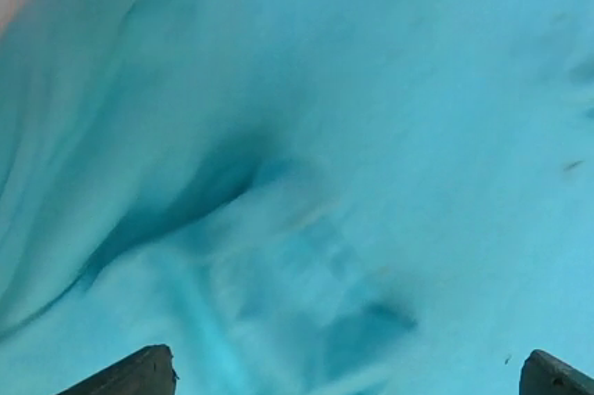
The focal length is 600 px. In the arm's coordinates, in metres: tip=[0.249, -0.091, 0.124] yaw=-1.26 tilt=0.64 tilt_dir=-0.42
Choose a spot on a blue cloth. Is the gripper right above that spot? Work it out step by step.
Blue cloth: pixel (328, 173)
Where the gripper would land: (218, 237)
Error right in the image: about 0.049 m
Error up in the image: about 0.021 m
Image right, in the arm's axes = (cos(yaw), sin(yaw)) = (cos(-1.26), sin(-1.26)) = (0.306, -0.952)
Image up, in the arm's axes = (-sin(yaw), cos(yaw)) = (0.952, 0.306)
Move = error right * image right + error up * image up = 0.049 * (0.306, -0.952) + 0.021 * (0.952, 0.306) = (0.035, -0.040) m
New position = tip + move = (0.249, -0.091) + (0.035, -0.040) = (0.284, -0.131) m
Length of the move = sqrt(0.035^2 + (-0.040)^2) = 0.053 m
Lined up (within 0.02 m)? 0.053 >= 0.02, so no
